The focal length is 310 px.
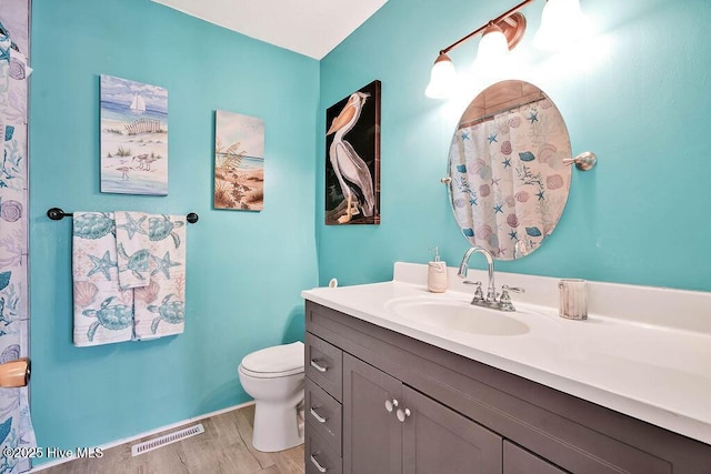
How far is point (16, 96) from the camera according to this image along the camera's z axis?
1.00 metres

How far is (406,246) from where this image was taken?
1.57 meters

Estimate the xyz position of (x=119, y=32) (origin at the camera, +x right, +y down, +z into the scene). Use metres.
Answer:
(-1.25, -1.08, 1.62)

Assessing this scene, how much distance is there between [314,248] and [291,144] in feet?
2.48

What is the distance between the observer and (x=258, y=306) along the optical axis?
2.04m

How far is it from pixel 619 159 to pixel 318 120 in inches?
72.3

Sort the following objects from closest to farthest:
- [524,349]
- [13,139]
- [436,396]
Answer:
[524,349] < [436,396] < [13,139]

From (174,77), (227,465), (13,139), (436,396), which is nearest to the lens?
(436,396)

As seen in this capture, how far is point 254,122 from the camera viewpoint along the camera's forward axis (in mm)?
1988

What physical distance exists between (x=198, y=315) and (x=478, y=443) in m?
1.69

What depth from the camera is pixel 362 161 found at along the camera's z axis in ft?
5.96

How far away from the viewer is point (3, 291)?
0.94 metres

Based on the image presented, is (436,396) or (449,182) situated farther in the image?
(449,182)

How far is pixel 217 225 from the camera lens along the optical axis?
1.90 m

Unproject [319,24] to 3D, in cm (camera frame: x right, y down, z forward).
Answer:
(-22, -130, 188)

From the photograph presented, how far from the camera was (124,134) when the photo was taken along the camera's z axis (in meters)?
1.60

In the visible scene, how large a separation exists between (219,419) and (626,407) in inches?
80.5

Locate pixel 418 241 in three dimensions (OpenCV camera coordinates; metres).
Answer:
(0.31, 0.02, 1.51)

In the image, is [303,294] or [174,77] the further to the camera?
[174,77]

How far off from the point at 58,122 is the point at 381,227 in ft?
5.52

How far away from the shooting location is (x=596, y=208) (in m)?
0.93

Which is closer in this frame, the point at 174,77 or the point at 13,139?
the point at 13,139

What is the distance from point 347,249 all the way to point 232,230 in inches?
29.1
